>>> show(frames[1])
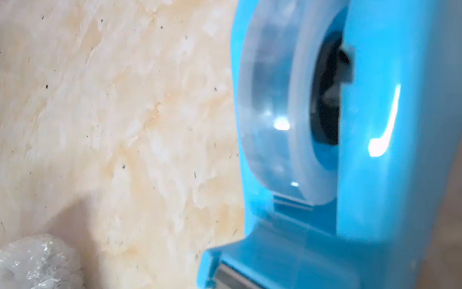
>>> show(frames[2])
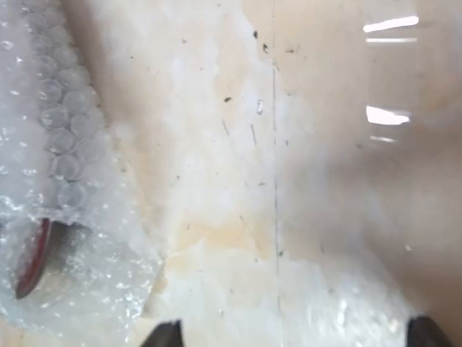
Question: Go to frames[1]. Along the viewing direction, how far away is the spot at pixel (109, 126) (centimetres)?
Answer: The depth is 24.6 centimeters.

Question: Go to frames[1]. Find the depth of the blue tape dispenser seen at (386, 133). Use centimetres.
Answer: Roughly 6.9 centimeters.

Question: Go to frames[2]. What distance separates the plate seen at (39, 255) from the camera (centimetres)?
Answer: Roughly 20.0 centimeters.

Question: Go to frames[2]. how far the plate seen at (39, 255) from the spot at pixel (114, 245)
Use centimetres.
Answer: They're about 4.1 centimeters apart.

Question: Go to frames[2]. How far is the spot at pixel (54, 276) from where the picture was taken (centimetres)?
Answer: I'd say 20.7 centimeters.

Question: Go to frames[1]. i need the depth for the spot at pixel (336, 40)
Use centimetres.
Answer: Approximately 7.7 centimeters.

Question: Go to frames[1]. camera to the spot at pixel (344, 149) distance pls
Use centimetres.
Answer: The spot at pixel (344, 149) sits about 7.7 centimeters away.

